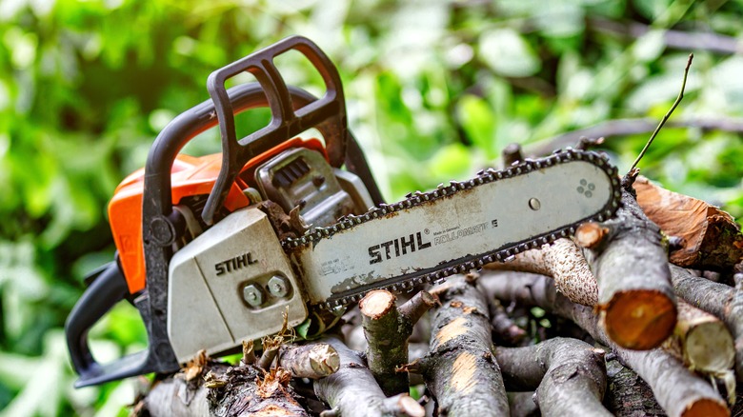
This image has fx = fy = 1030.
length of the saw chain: 0.330 metres
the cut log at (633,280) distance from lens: 0.842 metres
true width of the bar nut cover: 0.133 metres
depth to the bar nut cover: 1.084 metres
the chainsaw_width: 0.284 metres
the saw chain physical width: 0.086 metres
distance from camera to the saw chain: 0.991 metres
